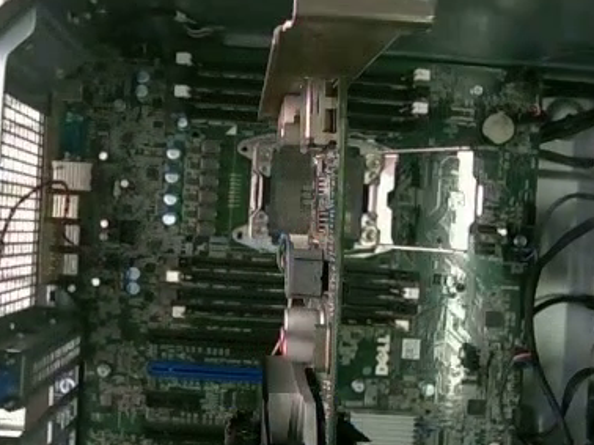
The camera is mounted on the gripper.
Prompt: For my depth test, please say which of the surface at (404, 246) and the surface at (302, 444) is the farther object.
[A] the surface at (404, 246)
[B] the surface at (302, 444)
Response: A

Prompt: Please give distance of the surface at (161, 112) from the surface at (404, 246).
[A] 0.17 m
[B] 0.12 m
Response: A

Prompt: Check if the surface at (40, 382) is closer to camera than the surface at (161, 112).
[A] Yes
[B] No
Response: A

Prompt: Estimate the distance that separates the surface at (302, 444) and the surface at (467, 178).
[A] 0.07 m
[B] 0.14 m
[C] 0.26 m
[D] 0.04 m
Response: C

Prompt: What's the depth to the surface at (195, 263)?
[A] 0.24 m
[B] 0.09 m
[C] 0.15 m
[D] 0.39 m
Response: D

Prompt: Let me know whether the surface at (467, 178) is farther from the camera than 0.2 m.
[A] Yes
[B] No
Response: A

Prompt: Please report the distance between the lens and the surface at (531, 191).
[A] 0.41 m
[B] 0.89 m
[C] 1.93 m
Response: A

